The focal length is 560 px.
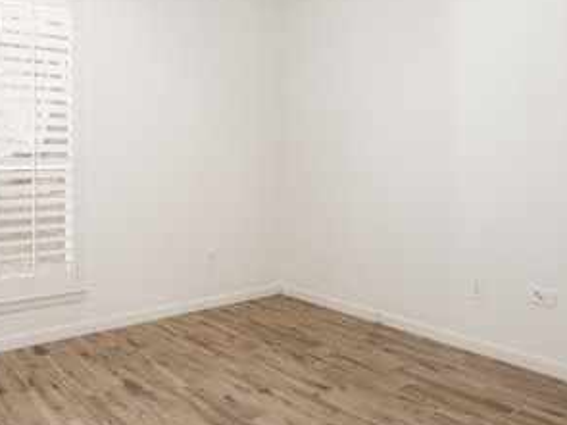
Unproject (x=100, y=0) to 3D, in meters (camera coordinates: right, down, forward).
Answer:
(-1.18, -1.36, 3.36)

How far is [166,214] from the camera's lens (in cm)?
384

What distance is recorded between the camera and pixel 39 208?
3178 millimetres

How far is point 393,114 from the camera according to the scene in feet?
12.3

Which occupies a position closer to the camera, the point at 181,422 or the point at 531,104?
the point at 181,422

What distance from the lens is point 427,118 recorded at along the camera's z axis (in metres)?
3.55

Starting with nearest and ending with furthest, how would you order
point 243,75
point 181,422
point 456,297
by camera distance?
point 181,422
point 456,297
point 243,75

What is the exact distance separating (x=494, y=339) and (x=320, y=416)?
1.30m

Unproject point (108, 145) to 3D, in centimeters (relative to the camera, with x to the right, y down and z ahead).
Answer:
(-114, -44, 348)

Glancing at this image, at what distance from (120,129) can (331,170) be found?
1559 millimetres

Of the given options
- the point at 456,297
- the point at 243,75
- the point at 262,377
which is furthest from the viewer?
the point at 243,75

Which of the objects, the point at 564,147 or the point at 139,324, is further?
the point at 139,324

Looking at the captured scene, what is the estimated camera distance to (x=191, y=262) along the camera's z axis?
401 cm

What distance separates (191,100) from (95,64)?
774 mm

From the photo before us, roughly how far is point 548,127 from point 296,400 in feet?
6.18

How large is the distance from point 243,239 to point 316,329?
3.13 ft

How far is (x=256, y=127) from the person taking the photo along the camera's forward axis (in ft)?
14.2

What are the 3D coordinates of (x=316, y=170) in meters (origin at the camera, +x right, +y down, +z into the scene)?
(0.23, -0.34, 4.27)

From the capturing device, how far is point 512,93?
10.4 feet

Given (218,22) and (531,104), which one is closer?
(531,104)

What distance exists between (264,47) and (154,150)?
1298 millimetres

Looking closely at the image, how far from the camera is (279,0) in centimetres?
440

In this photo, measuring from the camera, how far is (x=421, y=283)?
12.0 ft
